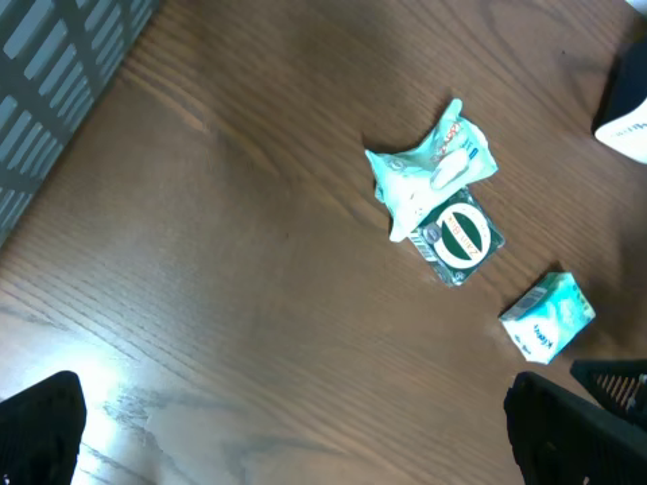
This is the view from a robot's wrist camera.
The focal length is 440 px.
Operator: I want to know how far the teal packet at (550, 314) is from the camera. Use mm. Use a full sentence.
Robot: The range from the camera to the teal packet at (550, 314) is 390 mm.
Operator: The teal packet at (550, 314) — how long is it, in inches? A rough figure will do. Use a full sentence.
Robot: The actual length of the teal packet at (550, 314) is close to 3 in.
